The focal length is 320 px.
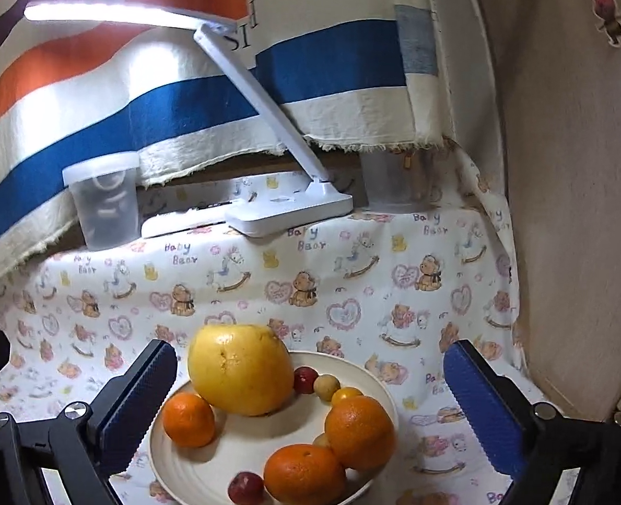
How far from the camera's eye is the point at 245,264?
32.0 cm

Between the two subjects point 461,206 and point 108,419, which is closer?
point 108,419

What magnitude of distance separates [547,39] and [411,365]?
13.47 inches

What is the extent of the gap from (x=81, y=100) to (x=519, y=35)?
53.0cm

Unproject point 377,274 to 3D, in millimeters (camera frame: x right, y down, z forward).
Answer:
(70, 22, 327)

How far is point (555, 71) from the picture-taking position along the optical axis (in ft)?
0.598

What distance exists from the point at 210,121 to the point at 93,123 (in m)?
0.178

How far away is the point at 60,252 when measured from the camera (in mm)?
334

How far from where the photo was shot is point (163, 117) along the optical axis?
31.2 cm

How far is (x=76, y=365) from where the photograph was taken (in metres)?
0.323

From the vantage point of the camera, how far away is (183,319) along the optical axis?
33.0 centimetres

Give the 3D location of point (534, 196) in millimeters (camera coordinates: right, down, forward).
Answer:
(223, -55, 260)

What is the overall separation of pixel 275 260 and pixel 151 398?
0.789 feet

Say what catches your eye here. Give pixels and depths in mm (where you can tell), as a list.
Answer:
- plate (202, 477): 186 mm
- big yellow pomelo (238, 377): 222 mm
- pale wooden panel (583, 158)

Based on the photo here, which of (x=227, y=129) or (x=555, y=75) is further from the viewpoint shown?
(x=227, y=129)

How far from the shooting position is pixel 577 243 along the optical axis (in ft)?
0.673

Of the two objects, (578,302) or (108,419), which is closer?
(108,419)

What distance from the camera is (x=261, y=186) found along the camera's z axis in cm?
41.6
